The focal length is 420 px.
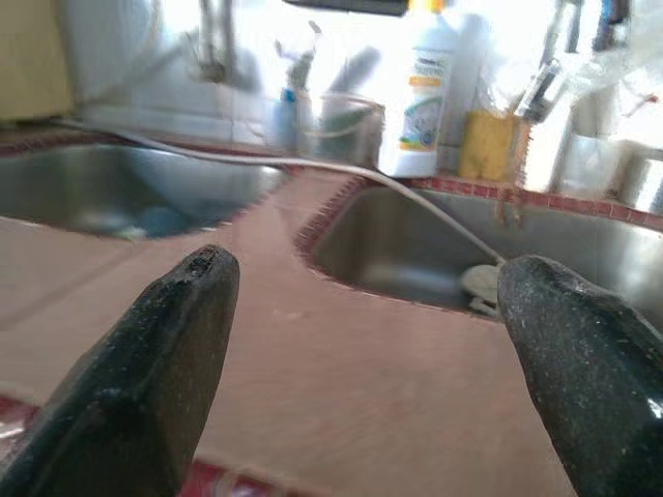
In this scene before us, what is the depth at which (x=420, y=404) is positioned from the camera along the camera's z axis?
187 millimetres

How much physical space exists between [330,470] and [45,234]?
294 mm

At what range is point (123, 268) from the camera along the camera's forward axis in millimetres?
282

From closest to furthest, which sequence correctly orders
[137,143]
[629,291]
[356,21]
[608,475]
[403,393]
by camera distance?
[608,475] < [403,393] < [629,291] < [356,21] < [137,143]

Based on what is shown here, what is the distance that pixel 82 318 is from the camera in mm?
229

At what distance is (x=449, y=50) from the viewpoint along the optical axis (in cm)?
50.3

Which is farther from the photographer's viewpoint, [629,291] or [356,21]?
[356,21]

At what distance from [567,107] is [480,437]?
47.1 centimetres

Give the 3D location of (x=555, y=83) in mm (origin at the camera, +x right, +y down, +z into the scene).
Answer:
(264, -188, 491)

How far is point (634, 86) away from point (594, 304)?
512 millimetres

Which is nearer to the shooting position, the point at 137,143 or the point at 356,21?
the point at 356,21

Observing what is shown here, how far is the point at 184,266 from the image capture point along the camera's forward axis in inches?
3.34

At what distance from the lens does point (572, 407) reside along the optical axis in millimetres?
73

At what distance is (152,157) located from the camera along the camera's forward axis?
0.666 meters

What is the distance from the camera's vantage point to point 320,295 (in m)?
0.268

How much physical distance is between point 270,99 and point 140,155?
0.783ft

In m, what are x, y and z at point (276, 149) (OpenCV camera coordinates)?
(-0.085, -0.141, 0.634)

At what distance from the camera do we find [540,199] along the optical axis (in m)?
0.547

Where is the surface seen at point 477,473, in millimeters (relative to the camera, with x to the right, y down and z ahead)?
(55, 87, 156)

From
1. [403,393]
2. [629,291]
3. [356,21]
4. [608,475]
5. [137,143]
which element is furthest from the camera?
[137,143]

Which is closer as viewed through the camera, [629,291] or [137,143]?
[629,291]

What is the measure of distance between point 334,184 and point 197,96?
345 millimetres

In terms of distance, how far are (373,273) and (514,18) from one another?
1.261 feet
